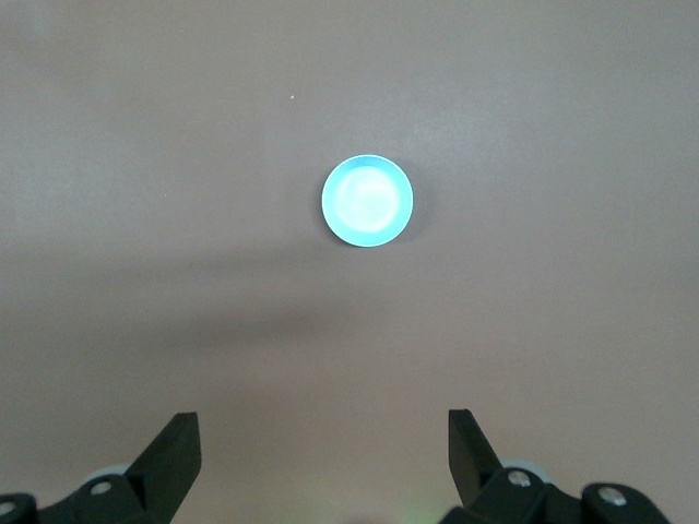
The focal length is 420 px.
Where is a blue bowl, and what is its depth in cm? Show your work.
Pixel: (368, 201)
Edges: (367, 154), (367, 247)
Size in pixels = 247 - 154 = 93 px
True size ≈ 12.5 cm
Depth = focal length * true size / size in pixels = 420 * 12.5 / 93 = 56.5 cm
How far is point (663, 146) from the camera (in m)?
0.581
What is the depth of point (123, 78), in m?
0.574
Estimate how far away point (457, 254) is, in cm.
61.3
